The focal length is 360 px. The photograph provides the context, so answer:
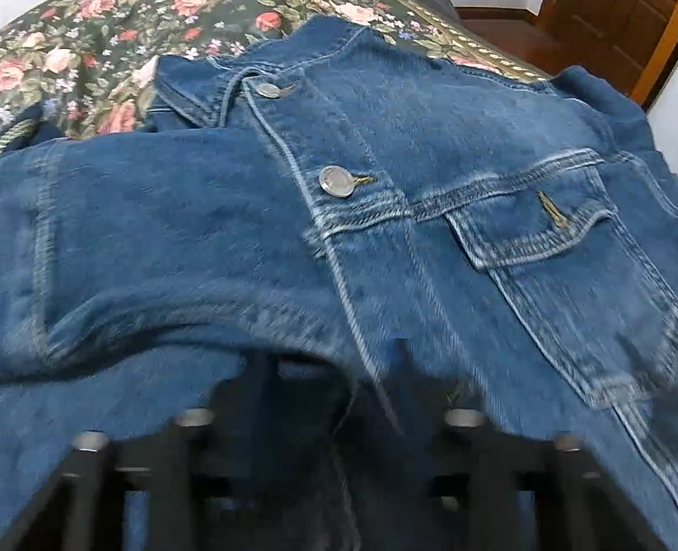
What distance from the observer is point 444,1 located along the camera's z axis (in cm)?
104.1

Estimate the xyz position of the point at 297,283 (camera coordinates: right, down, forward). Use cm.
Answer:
(-1.5, 0.3, 13.5)

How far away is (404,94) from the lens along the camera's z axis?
0.676 ft

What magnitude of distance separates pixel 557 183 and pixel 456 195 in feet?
0.241

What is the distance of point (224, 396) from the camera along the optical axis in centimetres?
9.0

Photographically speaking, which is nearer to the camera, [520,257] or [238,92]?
[520,257]

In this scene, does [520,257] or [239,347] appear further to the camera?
[520,257]

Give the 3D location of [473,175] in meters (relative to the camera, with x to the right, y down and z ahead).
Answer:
(0.075, -0.054, 0.183)

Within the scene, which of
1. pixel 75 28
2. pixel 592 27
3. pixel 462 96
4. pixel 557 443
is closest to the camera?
pixel 557 443

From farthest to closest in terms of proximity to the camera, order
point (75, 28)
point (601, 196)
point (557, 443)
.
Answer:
point (75, 28), point (601, 196), point (557, 443)

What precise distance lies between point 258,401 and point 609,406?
6.09 inches

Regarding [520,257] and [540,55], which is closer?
[520,257]

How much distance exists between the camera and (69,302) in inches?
4.25

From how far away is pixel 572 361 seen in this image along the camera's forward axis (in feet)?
0.461

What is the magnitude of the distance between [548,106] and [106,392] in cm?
33.0

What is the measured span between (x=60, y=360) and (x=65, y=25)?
483mm

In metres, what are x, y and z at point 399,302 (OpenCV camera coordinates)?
(0.025, 0.011, 0.145)

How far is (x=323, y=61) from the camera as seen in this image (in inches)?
8.79

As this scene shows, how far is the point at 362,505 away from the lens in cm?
11.0

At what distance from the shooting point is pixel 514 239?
16.9 cm

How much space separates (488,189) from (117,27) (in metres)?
0.472

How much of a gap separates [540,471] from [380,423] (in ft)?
0.224

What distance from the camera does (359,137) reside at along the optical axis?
0.177 m
